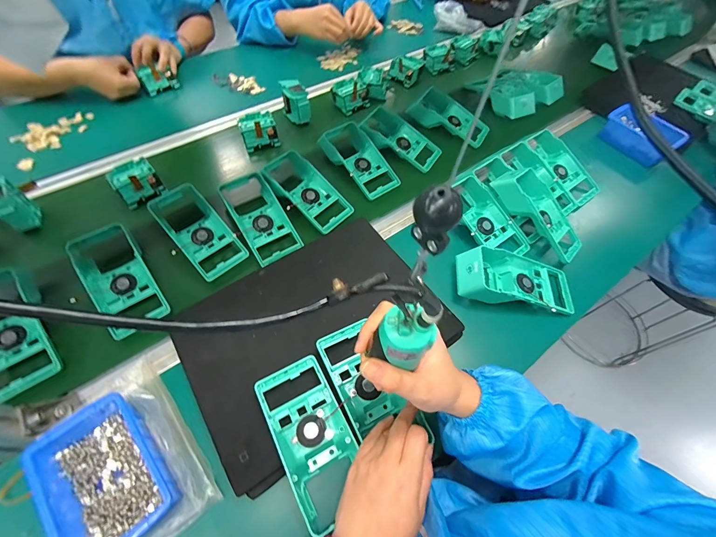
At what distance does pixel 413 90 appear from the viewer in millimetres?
844

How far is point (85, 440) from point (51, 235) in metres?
0.396

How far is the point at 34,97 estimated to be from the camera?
73.8 centimetres

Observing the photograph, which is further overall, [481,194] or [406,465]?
[481,194]

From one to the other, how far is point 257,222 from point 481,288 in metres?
0.383

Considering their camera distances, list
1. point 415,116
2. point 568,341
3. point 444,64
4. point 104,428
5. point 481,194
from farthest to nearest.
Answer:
point 568,341 > point 444,64 > point 415,116 > point 481,194 > point 104,428

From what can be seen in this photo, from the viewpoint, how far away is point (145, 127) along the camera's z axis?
2.487ft

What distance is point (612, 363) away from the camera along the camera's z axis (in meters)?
1.202

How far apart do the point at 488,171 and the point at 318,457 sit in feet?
1.998

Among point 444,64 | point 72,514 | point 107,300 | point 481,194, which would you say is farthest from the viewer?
point 444,64

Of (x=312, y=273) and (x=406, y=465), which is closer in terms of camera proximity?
(x=406, y=465)

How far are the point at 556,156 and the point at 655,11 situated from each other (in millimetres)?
1001

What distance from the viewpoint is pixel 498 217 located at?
0.582 metres

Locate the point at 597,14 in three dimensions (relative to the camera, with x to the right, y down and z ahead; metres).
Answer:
(0.815, -0.864, 1.089)

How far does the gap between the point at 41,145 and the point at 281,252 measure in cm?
57.9

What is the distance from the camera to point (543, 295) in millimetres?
507

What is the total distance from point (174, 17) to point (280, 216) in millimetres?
731

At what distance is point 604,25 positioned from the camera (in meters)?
1.055

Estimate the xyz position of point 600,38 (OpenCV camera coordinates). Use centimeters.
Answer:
(79.2, -75.0, 104.6)

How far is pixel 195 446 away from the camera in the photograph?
387 millimetres

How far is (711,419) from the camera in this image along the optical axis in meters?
1.452

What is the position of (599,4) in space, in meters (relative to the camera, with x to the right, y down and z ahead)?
(0.813, -0.892, 1.080)

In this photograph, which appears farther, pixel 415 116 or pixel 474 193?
pixel 415 116
